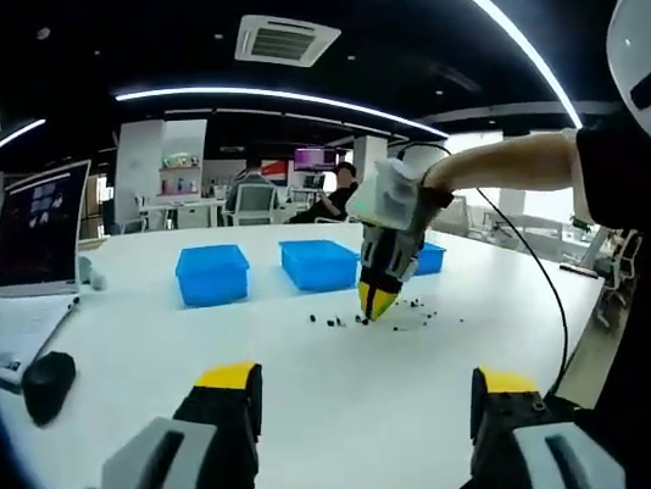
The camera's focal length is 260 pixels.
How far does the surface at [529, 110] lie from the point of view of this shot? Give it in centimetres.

Around 242.2 centimetres.

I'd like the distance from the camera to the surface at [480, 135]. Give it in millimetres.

I'd estimate 3900 millimetres.

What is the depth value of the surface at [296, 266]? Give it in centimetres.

Depth: 43.8 centimetres.

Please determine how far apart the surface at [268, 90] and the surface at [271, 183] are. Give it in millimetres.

Approximately 1620 millimetres.

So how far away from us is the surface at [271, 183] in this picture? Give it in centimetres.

Roughly 277.2 centimetres from the viewpoint.

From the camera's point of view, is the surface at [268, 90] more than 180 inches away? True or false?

False

